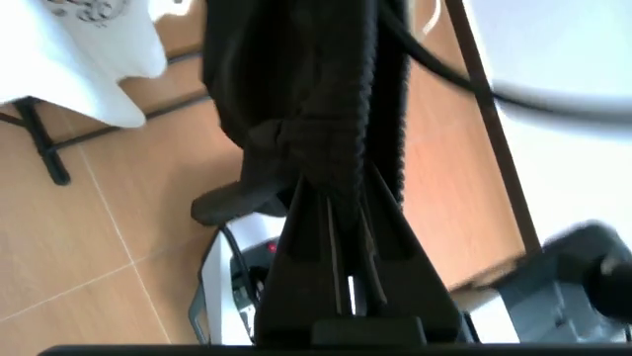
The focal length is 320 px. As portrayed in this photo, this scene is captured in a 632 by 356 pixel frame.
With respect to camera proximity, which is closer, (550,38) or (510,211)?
(550,38)

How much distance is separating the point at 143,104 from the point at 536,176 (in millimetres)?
1574

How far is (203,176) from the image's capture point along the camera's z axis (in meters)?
1.164

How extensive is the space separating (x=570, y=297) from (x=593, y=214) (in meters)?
1.060

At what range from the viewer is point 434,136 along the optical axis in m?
1.437

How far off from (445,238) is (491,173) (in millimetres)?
389

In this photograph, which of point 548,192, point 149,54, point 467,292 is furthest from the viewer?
point 548,192

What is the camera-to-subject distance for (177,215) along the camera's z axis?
1134mm

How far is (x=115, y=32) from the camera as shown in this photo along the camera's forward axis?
1.977 feet

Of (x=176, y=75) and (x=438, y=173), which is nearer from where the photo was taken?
(x=176, y=75)

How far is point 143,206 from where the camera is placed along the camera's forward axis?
1.105 meters

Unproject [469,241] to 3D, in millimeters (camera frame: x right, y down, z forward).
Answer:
(690, 288, 1453)

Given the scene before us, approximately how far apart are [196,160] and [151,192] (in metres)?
0.184

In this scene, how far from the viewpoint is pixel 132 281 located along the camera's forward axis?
3.558 ft

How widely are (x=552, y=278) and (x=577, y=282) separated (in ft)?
0.116

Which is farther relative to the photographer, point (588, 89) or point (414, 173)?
point (414, 173)

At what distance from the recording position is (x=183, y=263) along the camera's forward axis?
3.710 feet

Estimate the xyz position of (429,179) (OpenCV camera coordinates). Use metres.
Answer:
(0.495, 0.008, 1.418)

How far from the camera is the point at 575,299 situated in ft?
1.429

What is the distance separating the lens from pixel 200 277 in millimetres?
943

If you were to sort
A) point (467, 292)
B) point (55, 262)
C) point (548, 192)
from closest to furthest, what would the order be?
1. point (467, 292)
2. point (55, 262)
3. point (548, 192)

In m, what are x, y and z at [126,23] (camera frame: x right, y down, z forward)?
(-0.362, -0.295, 0.614)

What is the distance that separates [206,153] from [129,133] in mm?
260
